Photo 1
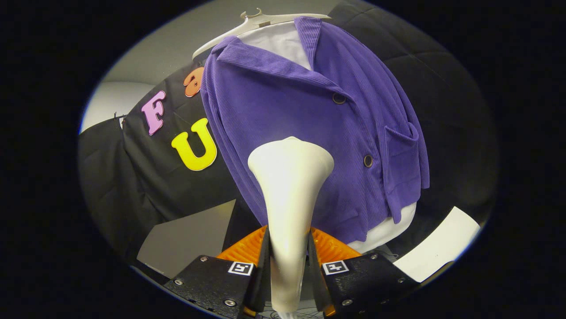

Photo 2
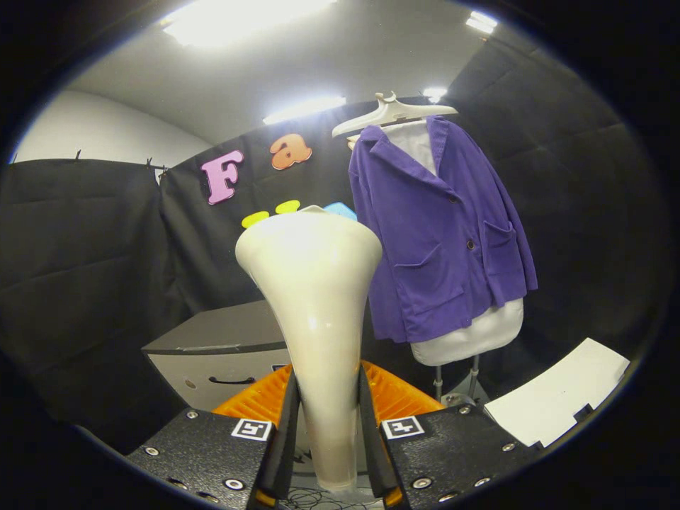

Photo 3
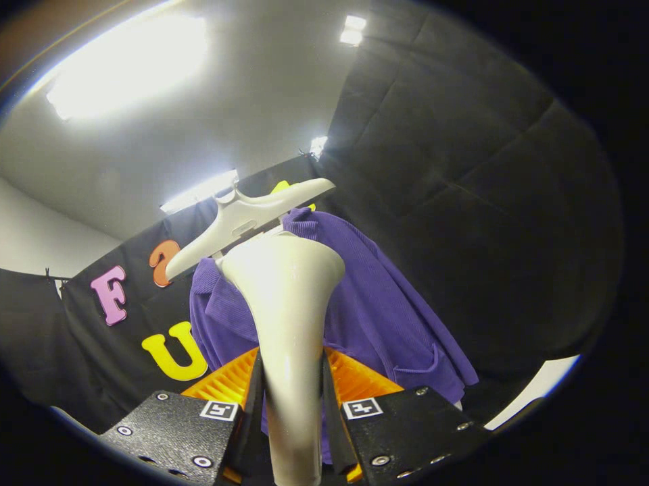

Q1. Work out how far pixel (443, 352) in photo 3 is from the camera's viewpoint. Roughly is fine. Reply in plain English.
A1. That's 292 millimeters.

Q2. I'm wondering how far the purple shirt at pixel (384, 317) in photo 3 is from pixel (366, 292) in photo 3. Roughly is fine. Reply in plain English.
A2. Straight line: 52 millimeters.

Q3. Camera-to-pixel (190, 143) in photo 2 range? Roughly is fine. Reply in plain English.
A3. The camera is 1961 millimeters from pixel (190, 143) in photo 2.

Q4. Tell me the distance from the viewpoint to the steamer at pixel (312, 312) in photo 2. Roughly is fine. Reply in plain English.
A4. Around 121 millimeters.

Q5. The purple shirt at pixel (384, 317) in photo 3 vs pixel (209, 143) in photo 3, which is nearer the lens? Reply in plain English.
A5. The purple shirt at pixel (384, 317) in photo 3 is closer to the camera.

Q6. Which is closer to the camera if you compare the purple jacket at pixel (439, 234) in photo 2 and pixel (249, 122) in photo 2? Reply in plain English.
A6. The closer one is the purple jacket at pixel (439, 234) in photo 2.

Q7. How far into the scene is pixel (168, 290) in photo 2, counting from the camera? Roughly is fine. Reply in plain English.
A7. 942 millimeters, roughly.

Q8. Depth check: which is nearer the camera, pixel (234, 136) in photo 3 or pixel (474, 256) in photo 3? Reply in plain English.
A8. The closer one is pixel (474, 256) in photo 3.

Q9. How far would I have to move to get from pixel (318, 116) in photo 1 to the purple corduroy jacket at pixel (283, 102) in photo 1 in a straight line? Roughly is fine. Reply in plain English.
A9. 61 millimeters

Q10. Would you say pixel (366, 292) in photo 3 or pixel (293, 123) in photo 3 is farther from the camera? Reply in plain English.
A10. Pixel (293, 123) in photo 3 sits farther back.

